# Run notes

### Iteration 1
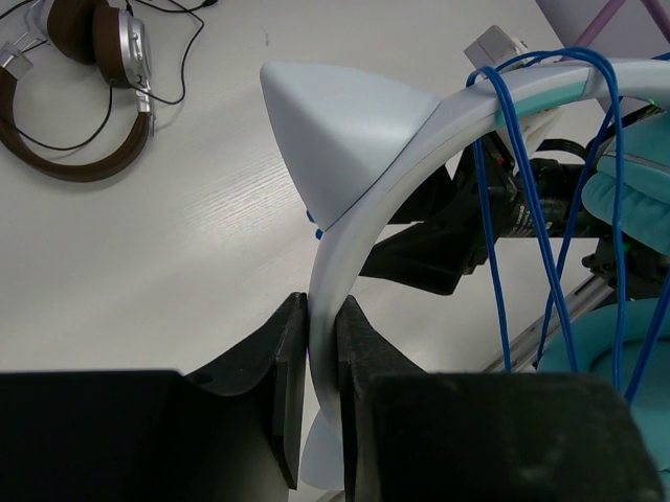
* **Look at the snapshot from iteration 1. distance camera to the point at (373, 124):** 0.104 m

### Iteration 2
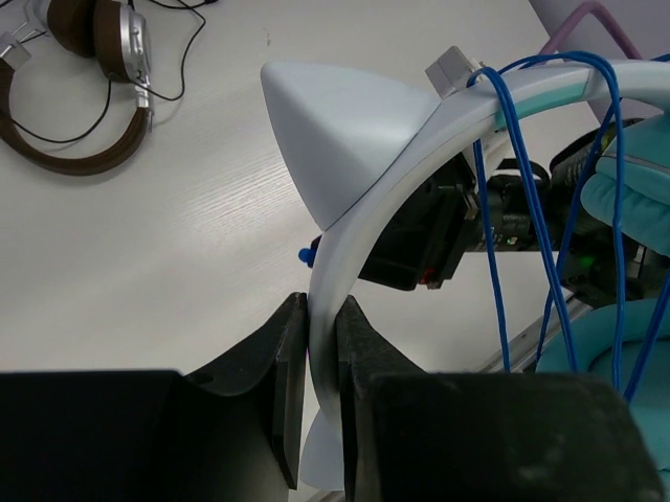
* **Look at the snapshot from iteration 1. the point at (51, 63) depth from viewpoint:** 0.448 m
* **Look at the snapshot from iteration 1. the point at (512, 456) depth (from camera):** 0.030 m
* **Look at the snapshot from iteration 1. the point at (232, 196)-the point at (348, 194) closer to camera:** the point at (348, 194)
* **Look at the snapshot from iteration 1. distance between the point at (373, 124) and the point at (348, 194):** 0.019 m
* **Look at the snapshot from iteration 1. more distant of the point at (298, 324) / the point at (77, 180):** the point at (77, 180)
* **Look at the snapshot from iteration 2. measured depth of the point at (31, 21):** 0.440 m
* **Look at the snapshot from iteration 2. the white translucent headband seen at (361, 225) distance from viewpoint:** 0.110 m
